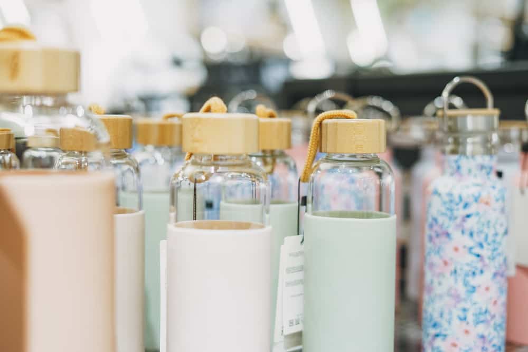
1. How far is the hanging paper label at (x=279, y=300) from where the picture was taken? Tell me briefly.
Looks like 0.700 metres.
2. Find the distance between the glass water bottle at (x=280, y=187) and the camera. Tell me briefly.
Its depth is about 0.813 metres.
3. Need depth of the wooden cap at (x=220, y=133) from the camera. Tell me briefly.
Maybe 0.618 metres.
4. Which one's nearer, the surface at (x=1, y=299) or the surface at (x=434, y=275)? Tell me briefly.
The surface at (x=1, y=299) is in front.
5. Distance of the white price tag at (x=292, y=284) from the lens? Tell me briefly.
Somewhere near 0.704 metres.
6. Which is the more faraway one, the clear glass bottle body at (x=220, y=190) or the surface at (x=100, y=245)? Tell me briefly.
The clear glass bottle body at (x=220, y=190), I'd say.
7. I want to know how far the surface at (x=284, y=167) is from the camera. Tell me briefly.
Depth: 0.812 metres.
